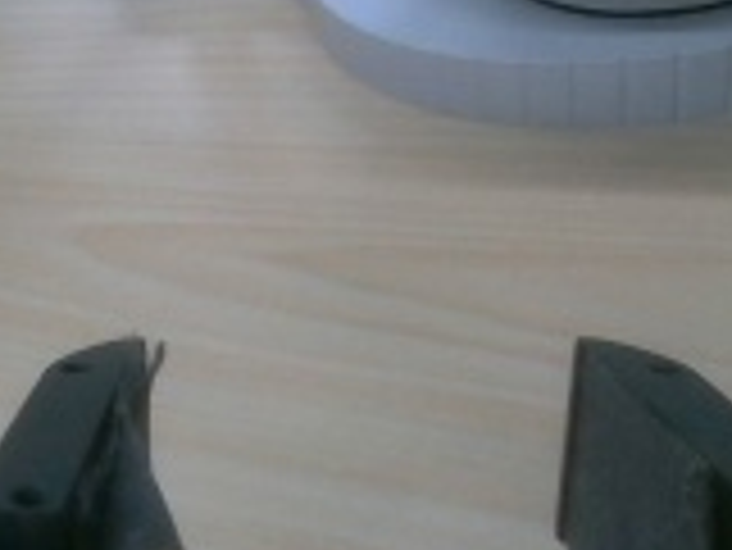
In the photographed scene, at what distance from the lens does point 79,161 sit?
0.251 metres

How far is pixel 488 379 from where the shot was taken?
0.175 metres

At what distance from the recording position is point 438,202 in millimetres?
213

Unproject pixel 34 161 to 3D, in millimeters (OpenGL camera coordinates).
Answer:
(-87, 30, -255)

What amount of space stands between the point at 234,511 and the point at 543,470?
51 millimetres

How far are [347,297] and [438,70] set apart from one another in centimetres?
6.3

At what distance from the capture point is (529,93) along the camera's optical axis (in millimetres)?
223

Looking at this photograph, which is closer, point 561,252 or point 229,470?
point 229,470

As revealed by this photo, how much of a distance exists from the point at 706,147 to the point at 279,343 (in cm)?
9.8

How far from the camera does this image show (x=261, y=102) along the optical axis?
0.254m

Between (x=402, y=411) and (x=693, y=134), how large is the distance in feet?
0.310

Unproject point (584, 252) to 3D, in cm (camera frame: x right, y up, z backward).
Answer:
(4.1, 0.4, -19.5)

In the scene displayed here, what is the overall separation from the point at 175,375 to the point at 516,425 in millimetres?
66

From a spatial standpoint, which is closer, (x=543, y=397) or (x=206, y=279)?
(x=543, y=397)

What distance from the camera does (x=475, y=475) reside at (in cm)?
16.0

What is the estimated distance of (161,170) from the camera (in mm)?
241

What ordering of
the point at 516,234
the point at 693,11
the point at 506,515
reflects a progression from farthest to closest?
the point at 693,11
the point at 516,234
the point at 506,515

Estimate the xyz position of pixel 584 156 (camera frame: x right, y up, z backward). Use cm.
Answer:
(4.6, 2.5, -21.8)

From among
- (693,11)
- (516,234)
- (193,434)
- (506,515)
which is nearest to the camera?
(506,515)

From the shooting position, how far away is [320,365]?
0.183 m

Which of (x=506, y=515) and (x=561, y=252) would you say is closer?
(x=506, y=515)

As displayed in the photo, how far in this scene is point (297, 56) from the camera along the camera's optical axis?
269 millimetres

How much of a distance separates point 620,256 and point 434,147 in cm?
5.3
